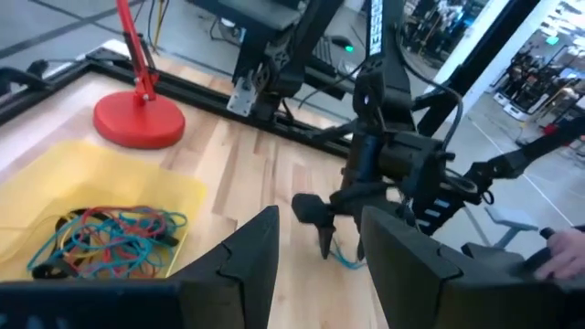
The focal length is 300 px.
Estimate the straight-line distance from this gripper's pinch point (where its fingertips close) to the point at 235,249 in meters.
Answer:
0.046

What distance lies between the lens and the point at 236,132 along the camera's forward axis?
63.9 cm

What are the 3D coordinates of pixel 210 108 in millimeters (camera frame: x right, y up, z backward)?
(-187, 132, -656)

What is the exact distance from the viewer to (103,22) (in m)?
2.718

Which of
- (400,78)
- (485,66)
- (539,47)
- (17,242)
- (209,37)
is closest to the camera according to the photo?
(17,242)

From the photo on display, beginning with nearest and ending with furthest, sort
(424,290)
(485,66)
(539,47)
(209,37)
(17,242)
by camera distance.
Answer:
1. (424,290)
2. (17,242)
3. (485,66)
4. (209,37)
5. (539,47)

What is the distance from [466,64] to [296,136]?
1.243 feet

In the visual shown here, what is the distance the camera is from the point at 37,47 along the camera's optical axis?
2.069 m

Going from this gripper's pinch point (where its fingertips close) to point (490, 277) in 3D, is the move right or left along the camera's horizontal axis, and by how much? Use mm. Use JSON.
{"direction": "right", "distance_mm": 29}

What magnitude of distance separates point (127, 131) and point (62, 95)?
15.8 cm

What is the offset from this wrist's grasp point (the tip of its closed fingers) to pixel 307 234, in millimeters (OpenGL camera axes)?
(11, -93, -386)

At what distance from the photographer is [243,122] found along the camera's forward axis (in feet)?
2.215

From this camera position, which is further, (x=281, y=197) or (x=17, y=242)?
(x=281, y=197)

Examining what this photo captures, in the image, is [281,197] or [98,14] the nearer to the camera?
[281,197]

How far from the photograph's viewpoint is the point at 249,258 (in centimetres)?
6.7

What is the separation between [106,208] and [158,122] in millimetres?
209

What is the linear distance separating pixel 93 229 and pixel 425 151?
0.397 meters

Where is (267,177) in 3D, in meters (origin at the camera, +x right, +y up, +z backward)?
(-0.053, -0.019, -0.567)

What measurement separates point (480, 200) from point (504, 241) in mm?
787

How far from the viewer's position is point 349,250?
504mm

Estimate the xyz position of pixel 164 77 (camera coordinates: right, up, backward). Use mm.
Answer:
(-296, 206, -671)

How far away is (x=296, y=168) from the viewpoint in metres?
0.626

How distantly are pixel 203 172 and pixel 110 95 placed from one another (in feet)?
0.729

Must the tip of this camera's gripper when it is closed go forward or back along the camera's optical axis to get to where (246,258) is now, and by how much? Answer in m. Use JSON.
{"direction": "back", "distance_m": 0.043}

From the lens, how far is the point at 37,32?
7.232 feet

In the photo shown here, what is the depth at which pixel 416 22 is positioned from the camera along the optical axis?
5.050 meters
